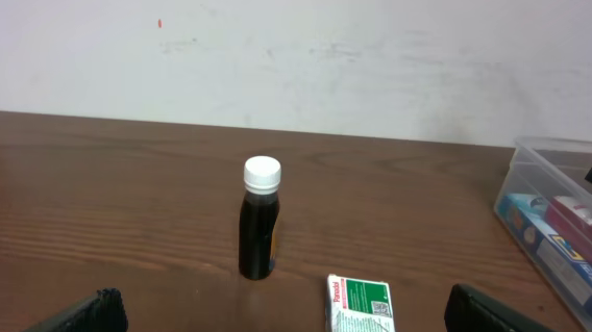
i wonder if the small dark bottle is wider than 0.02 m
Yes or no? Yes.
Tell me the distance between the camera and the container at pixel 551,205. 0.339 m.
